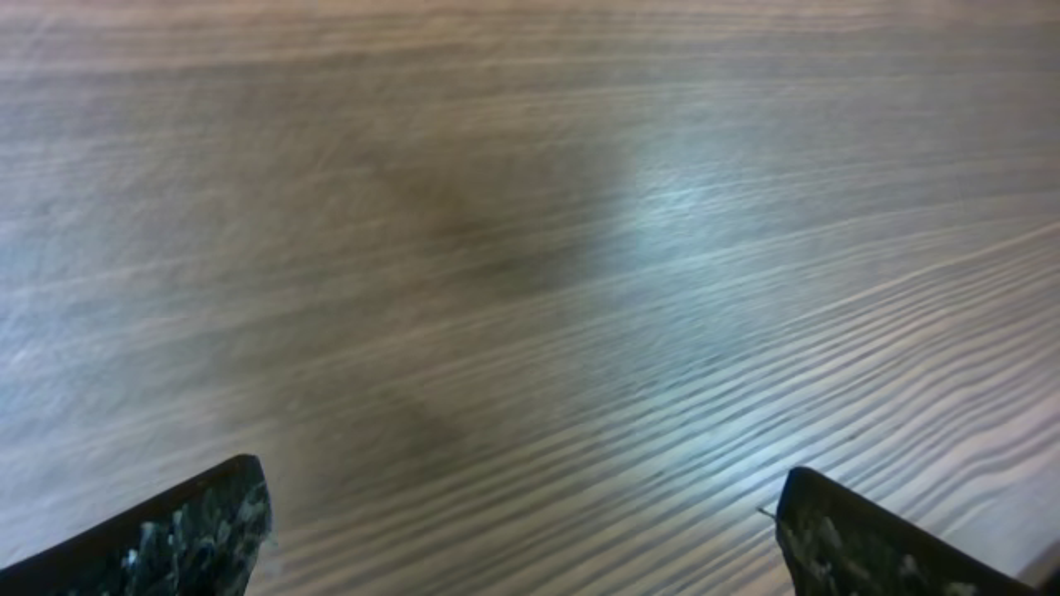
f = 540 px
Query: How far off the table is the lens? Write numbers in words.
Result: Sixteen centimetres
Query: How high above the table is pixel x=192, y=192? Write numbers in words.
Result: Zero centimetres
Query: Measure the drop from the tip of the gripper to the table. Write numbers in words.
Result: Seven centimetres
